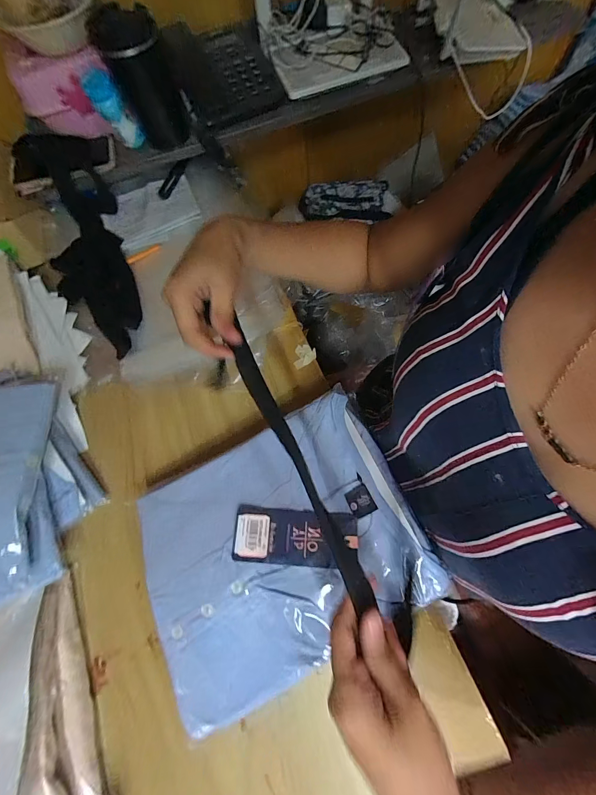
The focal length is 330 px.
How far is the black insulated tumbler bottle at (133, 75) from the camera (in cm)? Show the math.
Opposite edges: (102, 2), (183, 146)
Physical size: about 24.4 cm
Apparent size = sqrt((183 - 102)^2 + (146 - 2)^2) = 165 px
Depth = focal length * physical size / apparent size = 330 * 24.4 / 165 = 48.8 cm
